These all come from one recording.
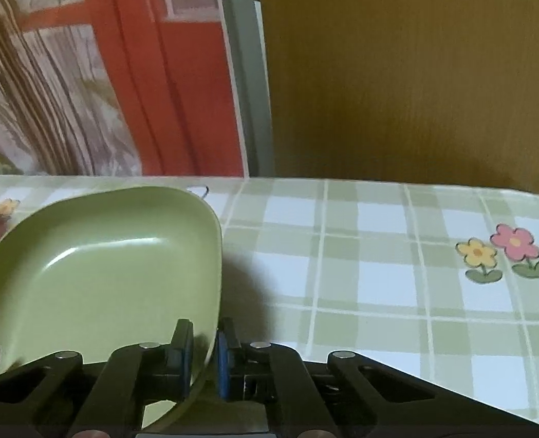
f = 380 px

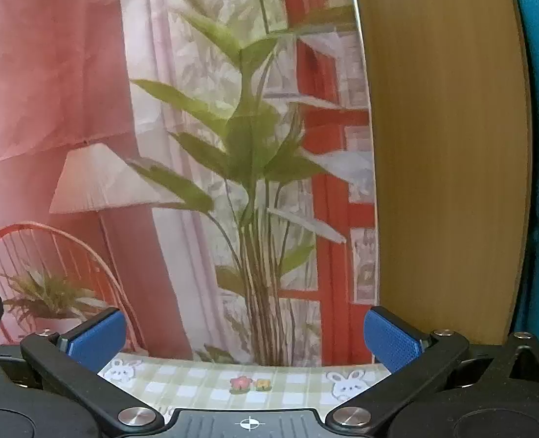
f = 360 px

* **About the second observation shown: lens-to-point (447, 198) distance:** 61 centimetres
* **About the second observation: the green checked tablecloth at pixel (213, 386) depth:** 66 centimetres
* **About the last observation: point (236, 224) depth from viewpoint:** 65 centimetres
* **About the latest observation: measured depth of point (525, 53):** 50 centimetres
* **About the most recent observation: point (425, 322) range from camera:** 68 centimetres
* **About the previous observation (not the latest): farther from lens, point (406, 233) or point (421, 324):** point (406, 233)
